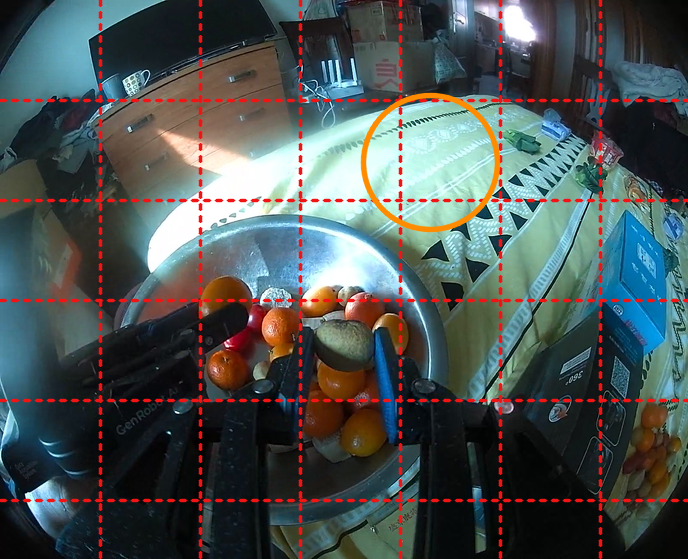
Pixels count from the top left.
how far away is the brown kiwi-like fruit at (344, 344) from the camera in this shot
11.1 cm
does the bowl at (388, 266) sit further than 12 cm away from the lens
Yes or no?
Yes
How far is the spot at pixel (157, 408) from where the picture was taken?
7.1 cm
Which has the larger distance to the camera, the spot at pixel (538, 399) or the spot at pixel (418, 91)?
The spot at pixel (418, 91)
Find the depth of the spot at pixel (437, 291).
28.0 cm
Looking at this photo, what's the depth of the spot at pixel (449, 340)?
24.3 cm
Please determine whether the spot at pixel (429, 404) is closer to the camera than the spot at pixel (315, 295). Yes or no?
Yes
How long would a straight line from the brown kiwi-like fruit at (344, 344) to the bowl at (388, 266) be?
15.5 cm
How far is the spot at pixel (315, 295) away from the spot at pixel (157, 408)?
21.2 cm
